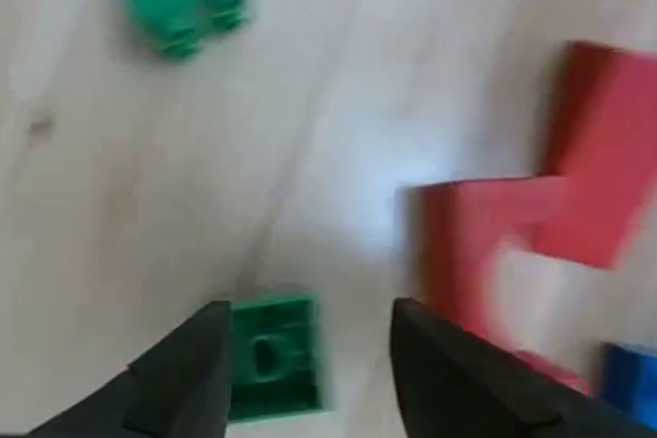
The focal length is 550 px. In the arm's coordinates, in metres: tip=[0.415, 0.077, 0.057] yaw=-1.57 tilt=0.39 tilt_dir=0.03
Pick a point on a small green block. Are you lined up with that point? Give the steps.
Small green block: at (275, 356)
Going straight down, the gripper lands at: (295, 307)
Offset right in the image: about -0.005 m
Offset up in the image: about -0.013 m
Image right, in the arm's axes = (cos(yaw), sin(yaw)) = (cos(-1.57), sin(-1.57)) = (0.001, -1.000)
Image up, in the arm's axes = (-sin(yaw), cos(yaw)) = (1.000, 0.001)
Move = offset right * image right + offset up * image up = -0.005 * (0.001, -1.000) + (-0.013) * (1.000, 0.001) = (-0.013, 0.005) m
Target = tip + move = (0.415, 0.077) + (-0.013, 0.005) = (0.402, 0.082) m
Length of the move = sqrt((-0.013)^2 + 0.005^2) = 0.014 m
Lined up (within 0.02 m)? 0.014 < 0.02, so yes
